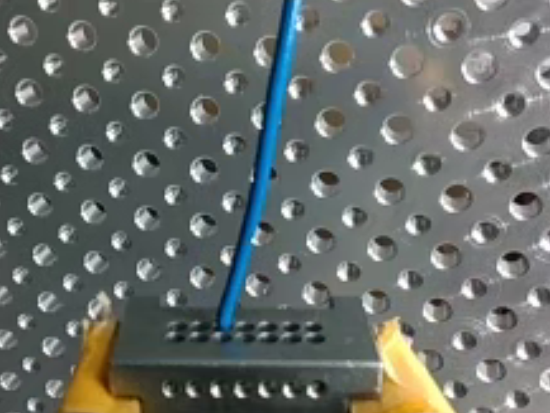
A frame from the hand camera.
(1) With the surface at [345, 363] as zero, what's the depth of the surface at [368, 133]?
Solution: 11.7 centimeters
(2) Range to the surface at [34, 229]?
Solution: 27.1 centimeters
(3) Quick one: depth of the surface at [49, 51]?
Solution: 24.4 centimeters
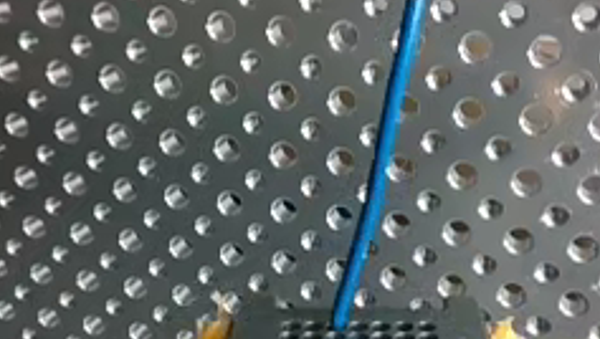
(4) Range to the surface at [494, 231]?
Solution: 24.4 centimeters
(5) Quick one: depth of the surface at [522, 132]?
Solution: 23.1 centimeters
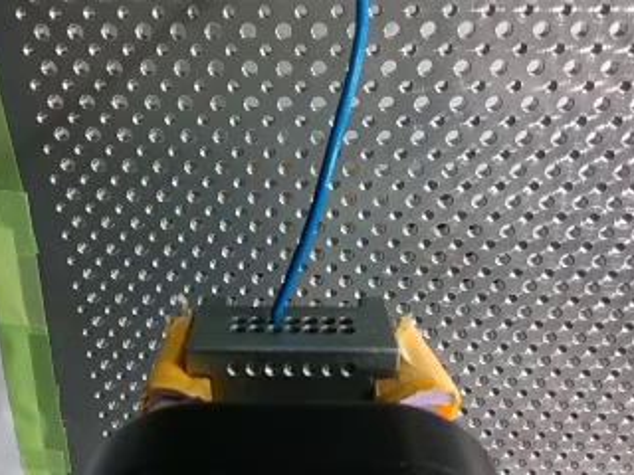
(6) Range to the surface at [627, 351]?
Solution: 42.5 centimeters
(7) Quick one: depth of the surface at [563, 234]?
Solution: 38.7 centimeters
